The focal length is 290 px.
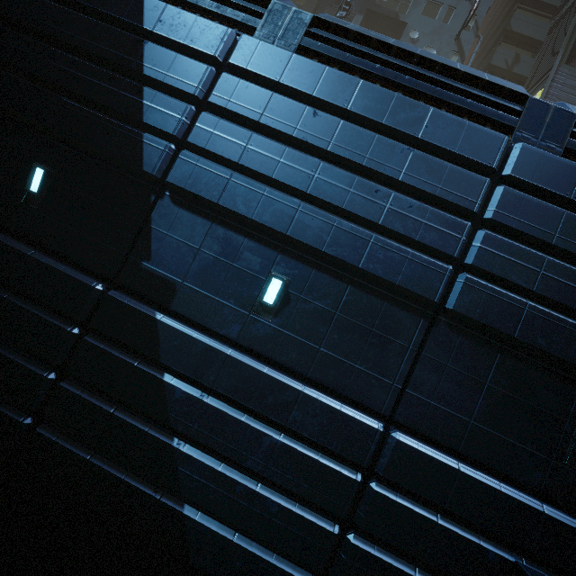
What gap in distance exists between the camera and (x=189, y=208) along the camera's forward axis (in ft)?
19.4

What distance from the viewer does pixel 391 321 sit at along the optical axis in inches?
216

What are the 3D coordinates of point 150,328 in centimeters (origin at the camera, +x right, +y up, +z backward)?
(-261, -76, -547)

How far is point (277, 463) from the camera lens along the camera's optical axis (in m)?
5.12

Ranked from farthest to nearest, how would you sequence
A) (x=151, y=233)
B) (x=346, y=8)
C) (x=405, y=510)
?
(x=346, y=8)
(x=151, y=233)
(x=405, y=510)

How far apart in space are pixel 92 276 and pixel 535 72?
2877cm

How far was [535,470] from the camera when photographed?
5102mm

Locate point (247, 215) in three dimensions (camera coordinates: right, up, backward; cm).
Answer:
(-78, 141, -561)

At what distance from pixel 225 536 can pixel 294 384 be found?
2859 millimetres

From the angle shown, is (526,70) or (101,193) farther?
(526,70)

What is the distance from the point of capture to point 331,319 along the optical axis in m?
5.54

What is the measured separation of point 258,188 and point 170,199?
1.88 metres

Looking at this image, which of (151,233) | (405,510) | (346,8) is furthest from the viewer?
(346,8)

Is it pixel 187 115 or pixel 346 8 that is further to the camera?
pixel 346 8

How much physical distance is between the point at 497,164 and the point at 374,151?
7.58ft

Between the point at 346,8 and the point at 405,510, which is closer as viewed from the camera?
the point at 405,510

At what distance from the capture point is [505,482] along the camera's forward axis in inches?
204

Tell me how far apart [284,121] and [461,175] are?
357cm

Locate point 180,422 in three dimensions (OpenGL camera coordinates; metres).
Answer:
(-1.97, -2.46, -5.27)

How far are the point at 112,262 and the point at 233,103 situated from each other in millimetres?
4053

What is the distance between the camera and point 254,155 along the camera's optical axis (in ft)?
18.8

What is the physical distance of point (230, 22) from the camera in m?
6.70

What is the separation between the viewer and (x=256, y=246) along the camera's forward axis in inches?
227
